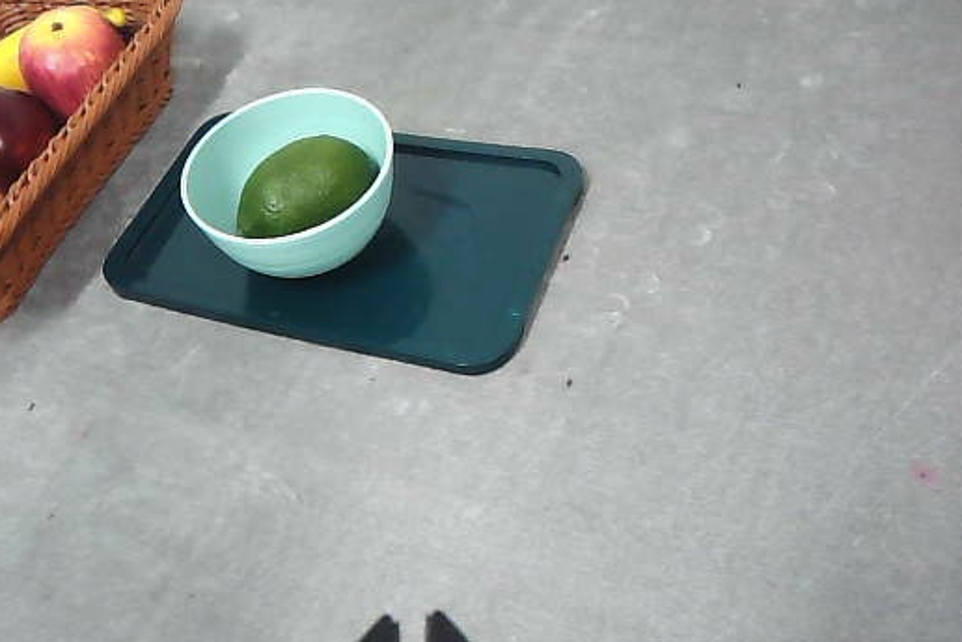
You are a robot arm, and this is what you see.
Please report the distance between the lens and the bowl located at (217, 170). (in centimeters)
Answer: 48.5 centimeters, roughly.
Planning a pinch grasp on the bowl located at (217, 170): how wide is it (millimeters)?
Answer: I'd put it at 116 millimeters.
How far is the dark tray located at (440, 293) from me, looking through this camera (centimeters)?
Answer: It's roughly 46.7 centimeters from the lens.
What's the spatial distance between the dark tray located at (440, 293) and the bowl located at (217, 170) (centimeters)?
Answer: Around 14.9 centimeters, point to point.
